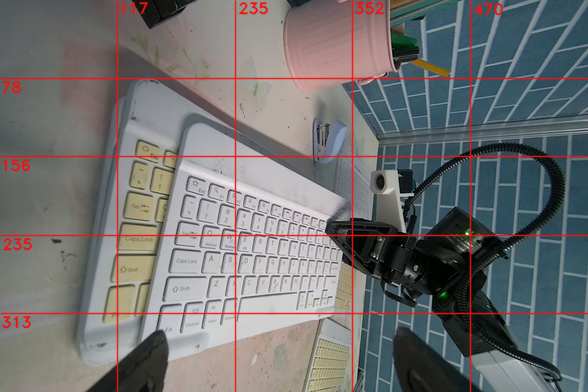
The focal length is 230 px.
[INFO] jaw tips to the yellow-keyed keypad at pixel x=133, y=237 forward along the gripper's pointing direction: 4.4 centimetres
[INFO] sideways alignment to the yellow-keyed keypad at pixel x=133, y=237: 8.3 centimetres to the left
